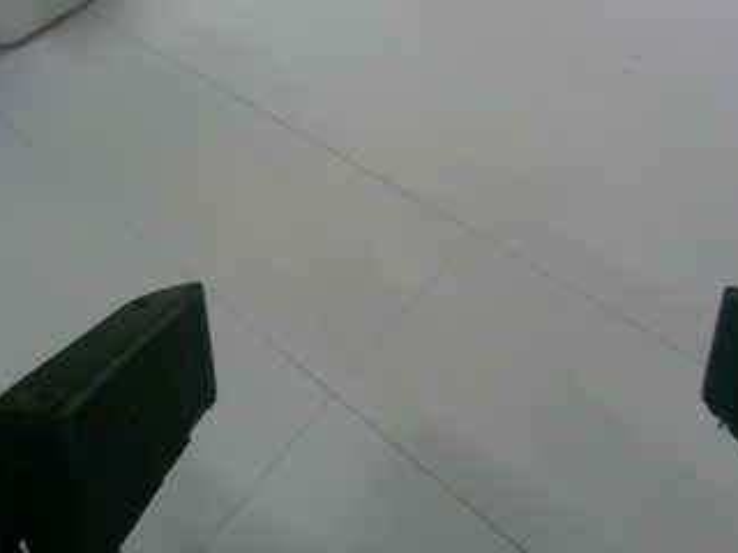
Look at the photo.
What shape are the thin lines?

The thin lines are straight.

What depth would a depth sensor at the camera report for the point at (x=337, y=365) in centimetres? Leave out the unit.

20.3

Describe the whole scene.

A whitish surface with thin crossing lines fills most of the view. Dark gripper jaws come in from the left and right sides, and part of a white object with a rounded corner shows at the top left. The area between the jaws is clear of objects.

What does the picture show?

A pale, mostly empty surface marked with thin lines, seen between two dark gripper jaws.

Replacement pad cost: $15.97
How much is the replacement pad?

The replacement pad costs $15.97.

